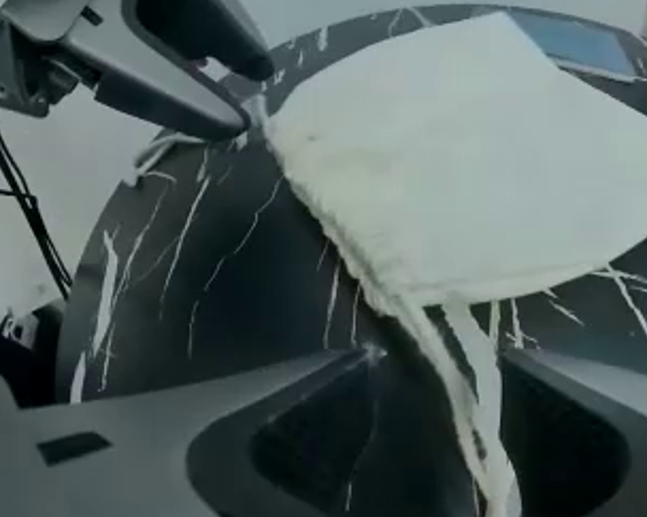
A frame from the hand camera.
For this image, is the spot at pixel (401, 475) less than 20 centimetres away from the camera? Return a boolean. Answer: true
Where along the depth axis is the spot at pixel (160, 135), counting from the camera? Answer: Depth: 29.1 centimetres.
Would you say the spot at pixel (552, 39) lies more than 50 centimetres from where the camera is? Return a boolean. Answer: false
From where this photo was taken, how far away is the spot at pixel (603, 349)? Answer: Around 11.8 centimetres.
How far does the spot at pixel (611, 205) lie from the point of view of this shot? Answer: Estimated at 14.5 centimetres.
